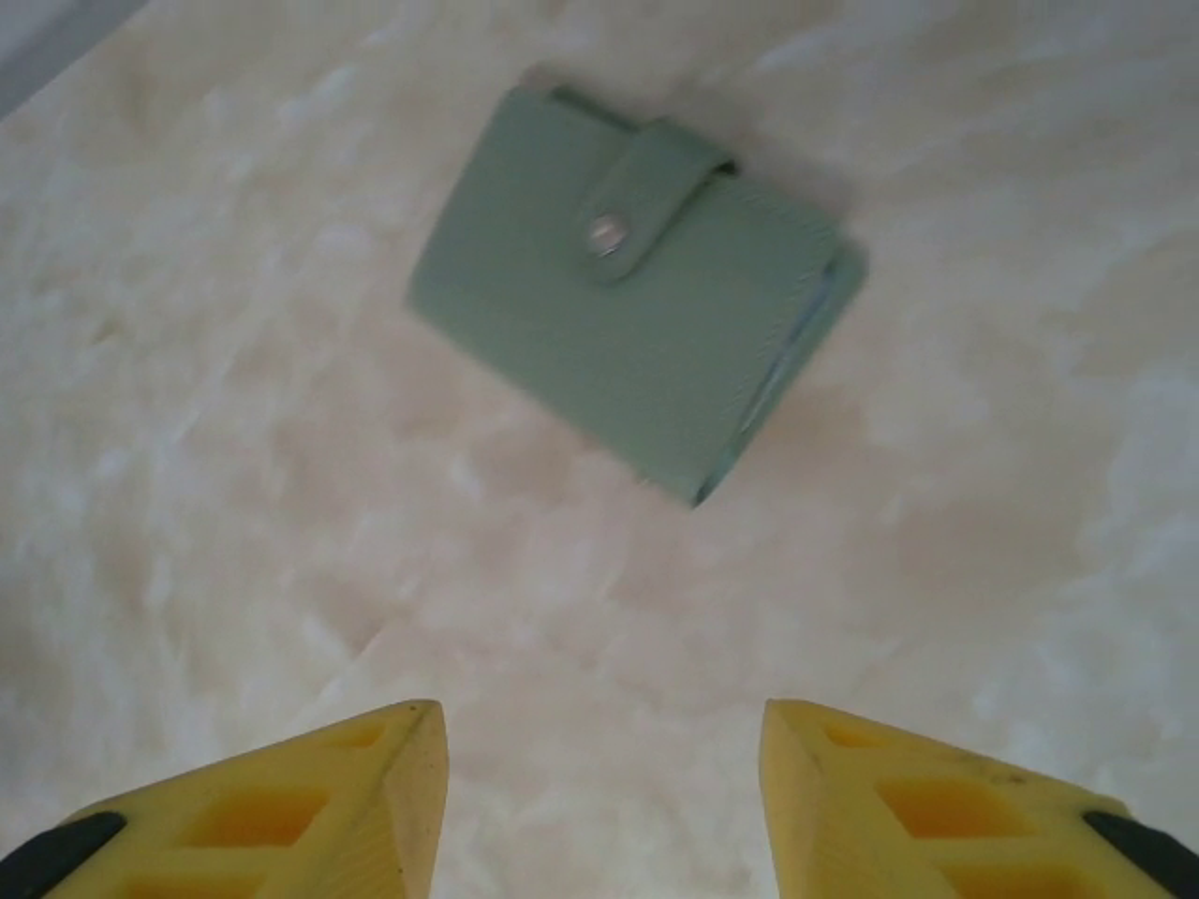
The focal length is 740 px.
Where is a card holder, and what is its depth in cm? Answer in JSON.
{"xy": [637, 281], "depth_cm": 18.9}
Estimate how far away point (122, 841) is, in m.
0.060
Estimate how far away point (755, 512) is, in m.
0.196
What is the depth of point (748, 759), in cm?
20.1
